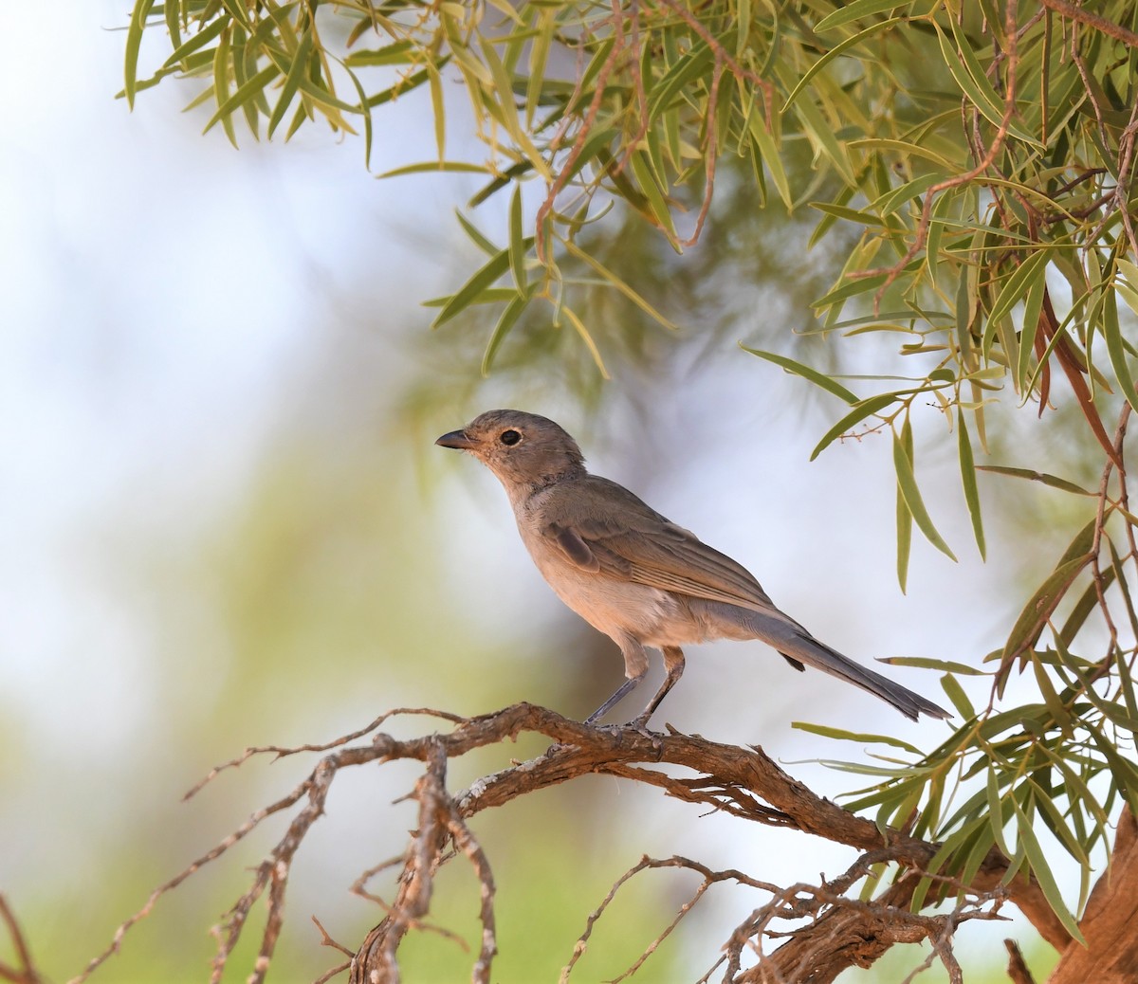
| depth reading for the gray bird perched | 60.5 centimetres. |
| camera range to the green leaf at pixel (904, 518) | 49.3 centimetres. |
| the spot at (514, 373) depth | 78.3 centimetres. |
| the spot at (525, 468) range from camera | 67.5 centimetres. |
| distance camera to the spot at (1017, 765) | 50.5 centimetres. |
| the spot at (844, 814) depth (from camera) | 50.2 centimetres. |
